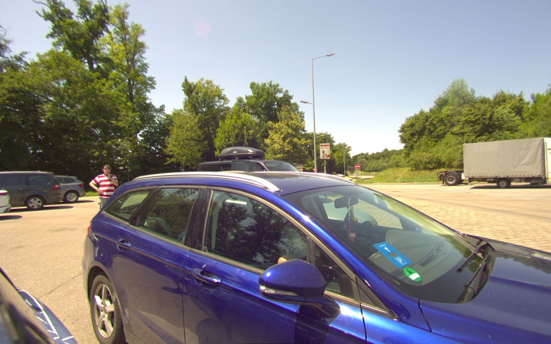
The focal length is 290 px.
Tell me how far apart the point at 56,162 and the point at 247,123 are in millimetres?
20159

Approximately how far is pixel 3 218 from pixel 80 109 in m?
17.4

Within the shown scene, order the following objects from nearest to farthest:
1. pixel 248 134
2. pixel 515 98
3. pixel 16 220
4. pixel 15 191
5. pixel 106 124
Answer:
pixel 16 220 < pixel 15 191 < pixel 106 124 < pixel 248 134 < pixel 515 98

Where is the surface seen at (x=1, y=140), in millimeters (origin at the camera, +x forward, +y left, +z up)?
(20527, 19335, 2094)

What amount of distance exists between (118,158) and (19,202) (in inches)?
736

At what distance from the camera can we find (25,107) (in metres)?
22.6

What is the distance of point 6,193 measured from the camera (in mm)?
12064

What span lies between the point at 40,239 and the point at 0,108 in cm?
2144

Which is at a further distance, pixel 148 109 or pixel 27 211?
pixel 148 109

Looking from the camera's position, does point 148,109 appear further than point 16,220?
Yes

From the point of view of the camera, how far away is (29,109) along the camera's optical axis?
2274 cm

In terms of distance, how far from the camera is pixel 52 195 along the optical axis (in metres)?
13.1

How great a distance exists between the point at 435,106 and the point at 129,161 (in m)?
48.0

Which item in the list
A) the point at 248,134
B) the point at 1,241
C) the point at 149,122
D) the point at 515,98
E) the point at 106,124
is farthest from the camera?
the point at 515,98

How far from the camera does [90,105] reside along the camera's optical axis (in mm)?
29001

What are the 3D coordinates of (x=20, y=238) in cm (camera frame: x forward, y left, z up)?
(690, 605, -159)

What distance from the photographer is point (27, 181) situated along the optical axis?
41.3 feet

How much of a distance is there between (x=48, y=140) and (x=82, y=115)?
11.1 ft

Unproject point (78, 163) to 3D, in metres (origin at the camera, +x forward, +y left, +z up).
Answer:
(27.43, 18.48, 0.66)

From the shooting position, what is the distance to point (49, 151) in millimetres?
25467

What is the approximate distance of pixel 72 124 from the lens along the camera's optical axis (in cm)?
2602

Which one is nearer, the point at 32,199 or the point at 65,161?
the point at 32,199

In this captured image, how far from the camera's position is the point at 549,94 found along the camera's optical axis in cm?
3505
